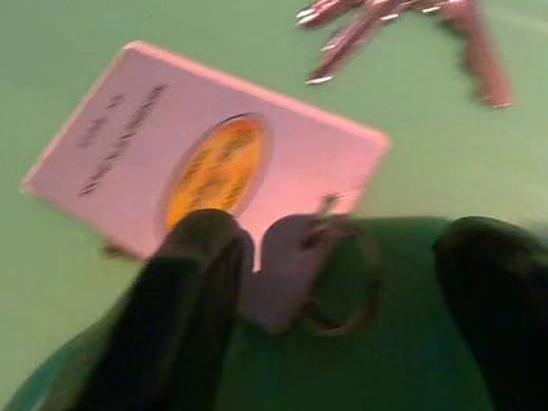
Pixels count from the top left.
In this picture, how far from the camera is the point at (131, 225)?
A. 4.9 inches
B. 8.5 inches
A

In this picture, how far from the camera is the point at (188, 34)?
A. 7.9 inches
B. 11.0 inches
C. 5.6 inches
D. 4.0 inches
C

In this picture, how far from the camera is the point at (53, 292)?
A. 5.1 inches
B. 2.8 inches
A

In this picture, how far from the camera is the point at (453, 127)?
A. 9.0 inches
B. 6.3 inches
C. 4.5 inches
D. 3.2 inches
C

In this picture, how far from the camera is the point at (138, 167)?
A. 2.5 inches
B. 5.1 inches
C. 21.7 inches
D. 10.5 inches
B

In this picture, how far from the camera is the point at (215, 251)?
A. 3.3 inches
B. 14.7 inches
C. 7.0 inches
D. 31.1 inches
A

